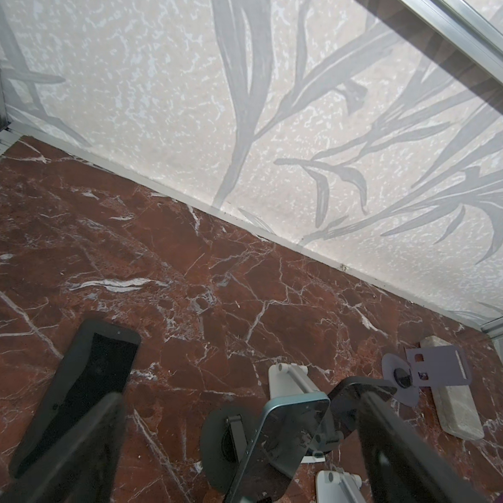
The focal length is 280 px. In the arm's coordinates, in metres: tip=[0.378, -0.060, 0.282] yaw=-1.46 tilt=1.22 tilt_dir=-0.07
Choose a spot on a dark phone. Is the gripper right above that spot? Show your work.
Dark phone: at (93, 371)
Spot straight below the gripper: (123, 476)
Error right in the image ≈ -0.054 m
Error up in the image ≈ 0.084 m
Image right, in the arm's axes = (cos(yaw), sin(yaw)) = (cos(-1.46), sin(-1.46)) = (0.111, -0.994)
Image up, in the arm's axes = (-sin(yaw), cos(yaw)) = (0.994, 0.111)
Move = error right * image right + error up * image up = -0.054 * (0.111, -0.994) + 0.084 * (0.994, 0.111) = (0.078, 0.063) m
Target = tip + move = (0.378, -0.060) + (0.078, 0.063) = (0.456, 0.003) m
Distance to move = sqrt(0.078^2 + 0.063^2) = 0.100 m
Lined up (within 0.02 m)? 0.100 >= 0.02, so no
